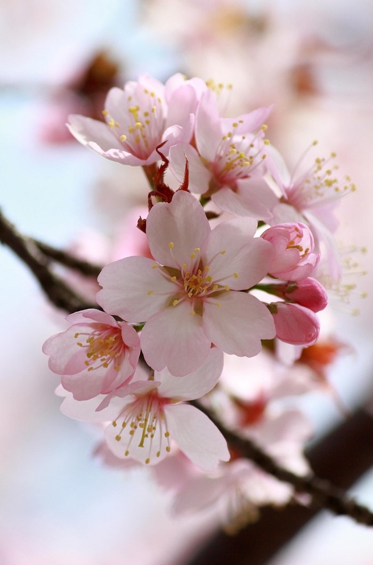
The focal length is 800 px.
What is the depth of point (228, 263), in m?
0.159
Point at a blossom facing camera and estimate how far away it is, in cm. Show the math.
Position in the image: (192, 287)
Endpoints: (176, 375), (198, 202)
Apparent size = sqrt((198 - 176)**2 + (375 - 202)**2) = 174 px
Real size ~ 3.4 cm
Depth = focal length * real size / apparent size = 800 * 3.4 / 174 = 15.6 cm
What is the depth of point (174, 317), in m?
0.154
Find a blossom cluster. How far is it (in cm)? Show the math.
Position in the image: (203, 297)
Endpoints: (196, 505), (210, 91)
Apparent size = sqrt((210 - 196)**2 + (505 - 91)**2) = 414 px
Real size ~ 8.7 cm
Depth = focal length * real size / apparent size = 800 * 8.7 / 414 = 16.8 cm
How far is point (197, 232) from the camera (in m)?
0.157
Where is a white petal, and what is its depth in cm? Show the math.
Position in the image: (238, 323)
Endpoints: (203, 308), (272, 338)
Apparent size = sqrt((272 - 203)**2 + (338 - 308)**2) = 75 px
Real size ~ 1.4 cm
Depth = focal length * real size / apparent size = 800 * 1.4 / 75 = 14.9 cm
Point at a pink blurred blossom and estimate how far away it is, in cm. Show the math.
Position in the image: (94, 354)
Endpoints: (48, 362), (139, 346)
Apparent size = sqrt((139 - 48)**2 + (362 - 346)**2) = 92 px
Real size ~ 1.9 cm
Depth = focal length * real size / apparent size = 800 * 1.9 / 92 = 16.5 cm
